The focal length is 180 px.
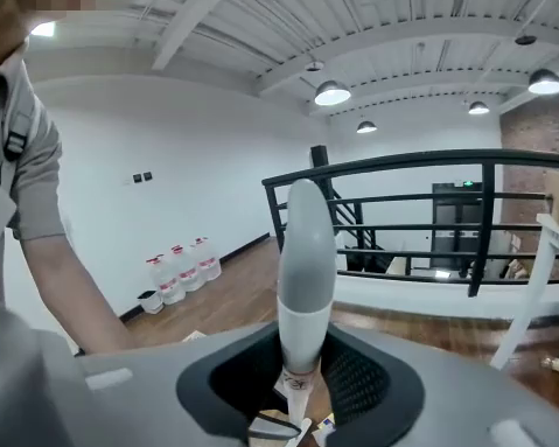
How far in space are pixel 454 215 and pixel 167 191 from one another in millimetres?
7492

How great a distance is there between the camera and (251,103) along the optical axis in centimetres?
289.4

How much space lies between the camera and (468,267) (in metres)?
3.472

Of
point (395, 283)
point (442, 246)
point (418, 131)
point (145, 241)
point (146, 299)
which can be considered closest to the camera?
point (395, 283)

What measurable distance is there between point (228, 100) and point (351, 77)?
267.8 centimetres

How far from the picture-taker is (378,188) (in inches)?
201.85

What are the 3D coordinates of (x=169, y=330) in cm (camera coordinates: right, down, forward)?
(-98.2, 90.3, 128.1)

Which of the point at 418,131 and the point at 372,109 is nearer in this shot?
the point at 418,131

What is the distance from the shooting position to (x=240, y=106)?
2.729 m

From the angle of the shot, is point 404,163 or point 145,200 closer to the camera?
point 404,163

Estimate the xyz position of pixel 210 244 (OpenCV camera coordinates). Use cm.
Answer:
(-88.0, 25.9, 220.4)

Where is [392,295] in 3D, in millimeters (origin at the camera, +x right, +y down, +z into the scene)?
(747, 483, 967)

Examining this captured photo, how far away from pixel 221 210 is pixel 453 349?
2.819 m

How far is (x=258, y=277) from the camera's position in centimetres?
191.6

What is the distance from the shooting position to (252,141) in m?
2.984

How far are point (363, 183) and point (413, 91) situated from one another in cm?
323.2

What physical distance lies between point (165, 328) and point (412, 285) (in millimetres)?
2067

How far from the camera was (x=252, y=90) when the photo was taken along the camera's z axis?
2868 millimetres

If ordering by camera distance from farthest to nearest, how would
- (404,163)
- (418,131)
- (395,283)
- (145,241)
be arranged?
1. (418,131)
2. (145,241)
3. (395,283)
4. (404,163)

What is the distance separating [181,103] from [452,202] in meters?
7.307

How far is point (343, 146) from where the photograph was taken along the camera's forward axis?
5.506 meters

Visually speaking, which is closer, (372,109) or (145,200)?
(145,200)

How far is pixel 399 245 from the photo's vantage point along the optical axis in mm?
4994
